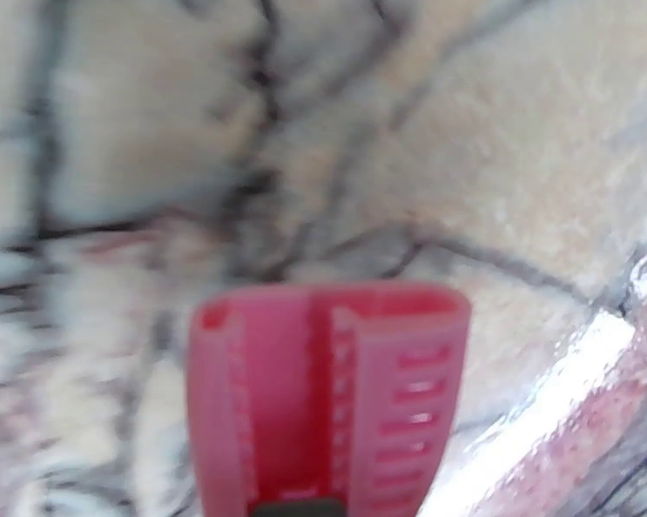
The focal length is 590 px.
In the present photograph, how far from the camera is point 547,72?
0.361 ft

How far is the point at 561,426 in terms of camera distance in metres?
0.132

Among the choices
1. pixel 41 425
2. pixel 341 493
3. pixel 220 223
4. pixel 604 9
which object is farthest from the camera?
pixel 41 425

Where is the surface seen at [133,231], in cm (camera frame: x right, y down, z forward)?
(-4.5, -0.6, 13.5)

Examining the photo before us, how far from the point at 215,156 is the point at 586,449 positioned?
117mm

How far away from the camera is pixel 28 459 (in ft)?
0.547

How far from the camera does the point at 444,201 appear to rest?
0.121 metres

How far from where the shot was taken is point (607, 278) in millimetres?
120

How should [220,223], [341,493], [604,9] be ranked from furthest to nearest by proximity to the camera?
1. [220,223]
2. [604,9]
3. [341,493]

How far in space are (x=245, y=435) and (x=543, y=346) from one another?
3.32 inches

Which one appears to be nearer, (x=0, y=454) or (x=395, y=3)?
(x=395, y=3)

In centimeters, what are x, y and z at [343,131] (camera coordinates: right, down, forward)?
(0.4, -2.6, 12.1)

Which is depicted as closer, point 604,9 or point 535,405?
point 604,9

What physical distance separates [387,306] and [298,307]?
1.0 centimetres

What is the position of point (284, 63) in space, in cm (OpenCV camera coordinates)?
(-0.8, -4.1, 11.8)

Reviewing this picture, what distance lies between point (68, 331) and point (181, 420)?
0.128ft

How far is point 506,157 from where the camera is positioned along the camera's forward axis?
117mm

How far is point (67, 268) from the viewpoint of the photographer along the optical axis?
142 millimetres

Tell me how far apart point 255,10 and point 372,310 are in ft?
0.260

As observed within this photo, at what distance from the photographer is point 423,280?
0.418ft

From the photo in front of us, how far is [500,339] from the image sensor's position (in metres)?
0.128

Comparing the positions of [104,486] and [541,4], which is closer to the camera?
[541,4]

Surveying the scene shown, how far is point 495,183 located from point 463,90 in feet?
0.067
